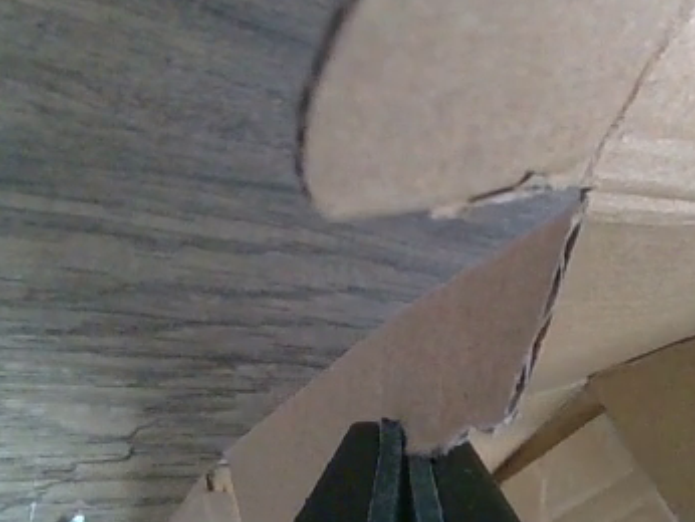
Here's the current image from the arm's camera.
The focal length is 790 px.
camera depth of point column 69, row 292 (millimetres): 194
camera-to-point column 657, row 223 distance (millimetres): 98
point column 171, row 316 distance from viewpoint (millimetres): 206
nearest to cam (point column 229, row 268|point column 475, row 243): point column 229, row 268
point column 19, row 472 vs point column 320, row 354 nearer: point column 19, row 472
